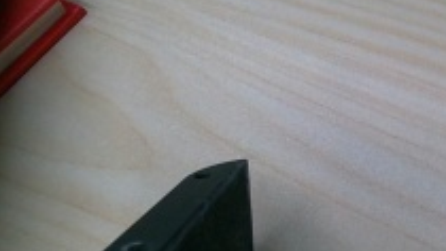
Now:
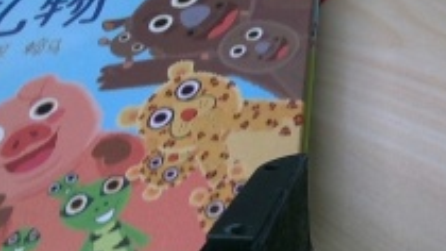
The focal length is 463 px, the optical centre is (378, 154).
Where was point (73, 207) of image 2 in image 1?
out of view
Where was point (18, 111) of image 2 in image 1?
out of view
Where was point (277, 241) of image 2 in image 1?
on the gripper
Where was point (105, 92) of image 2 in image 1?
out of view
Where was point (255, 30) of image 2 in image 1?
out of view
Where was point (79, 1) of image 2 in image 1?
out of view
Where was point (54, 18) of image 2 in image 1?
out of view
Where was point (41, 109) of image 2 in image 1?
out of view
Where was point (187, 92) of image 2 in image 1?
out of view
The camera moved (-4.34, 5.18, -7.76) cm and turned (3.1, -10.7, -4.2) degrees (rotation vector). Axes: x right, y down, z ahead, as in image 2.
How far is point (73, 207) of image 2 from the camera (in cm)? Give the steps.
In image 1: out of view, so can't triangulate
Depth by eye ≈ 12.9 cm
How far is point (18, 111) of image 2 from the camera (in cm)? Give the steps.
In image 1: out of view, so can't triangulate
Depth by eye ≈ 15.3 cm
